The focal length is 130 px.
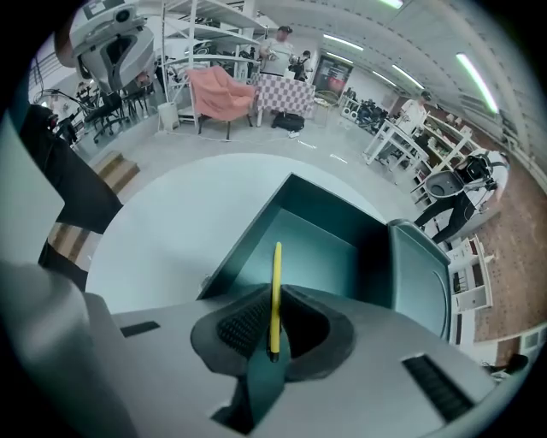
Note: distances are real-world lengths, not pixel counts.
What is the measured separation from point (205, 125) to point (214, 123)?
0.161m

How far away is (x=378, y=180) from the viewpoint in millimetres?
1851

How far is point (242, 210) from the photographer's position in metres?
0.176

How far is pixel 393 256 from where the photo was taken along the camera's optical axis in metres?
0.104

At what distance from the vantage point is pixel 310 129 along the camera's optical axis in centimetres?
229.7

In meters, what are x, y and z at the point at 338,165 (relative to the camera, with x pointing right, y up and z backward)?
(0.922, 0.841, -1.733)

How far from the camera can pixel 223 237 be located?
0.154 metres

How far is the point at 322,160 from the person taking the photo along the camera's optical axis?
1705 millimetres

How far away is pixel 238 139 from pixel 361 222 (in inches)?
76.54

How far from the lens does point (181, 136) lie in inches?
56.76

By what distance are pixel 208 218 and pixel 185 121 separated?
276.1cm

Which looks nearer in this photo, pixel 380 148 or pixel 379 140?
pixel 380 148

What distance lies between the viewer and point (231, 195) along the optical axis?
0.602 ft

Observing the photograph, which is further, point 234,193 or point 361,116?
point 361,116

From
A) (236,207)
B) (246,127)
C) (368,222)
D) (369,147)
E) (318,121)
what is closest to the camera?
(368,222)

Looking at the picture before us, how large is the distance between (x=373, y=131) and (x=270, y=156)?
702.4 centimetres

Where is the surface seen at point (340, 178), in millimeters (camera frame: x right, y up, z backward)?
(856, 579, -1569)
